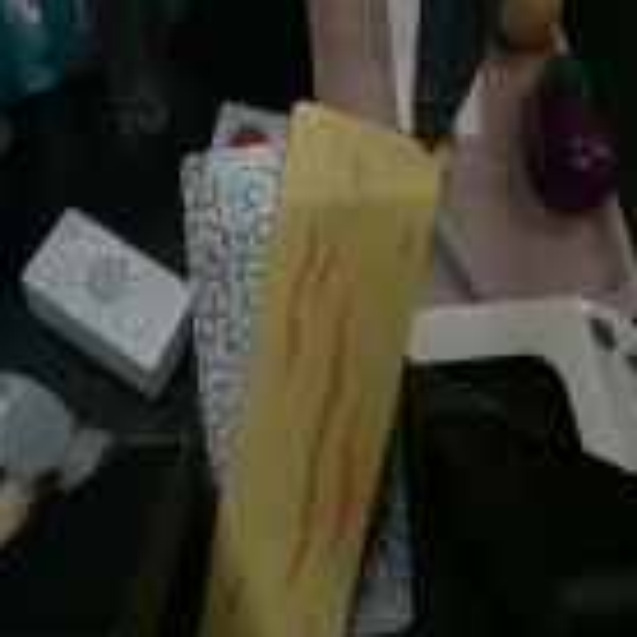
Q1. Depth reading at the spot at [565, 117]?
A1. 14.6 inches.

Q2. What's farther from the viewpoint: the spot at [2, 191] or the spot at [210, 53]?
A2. The spot at [210, 53].

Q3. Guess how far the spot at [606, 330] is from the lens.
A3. 12.7 inches.

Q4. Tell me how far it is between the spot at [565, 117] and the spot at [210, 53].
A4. 7.6 inches.

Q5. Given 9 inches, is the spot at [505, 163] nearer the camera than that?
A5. No.

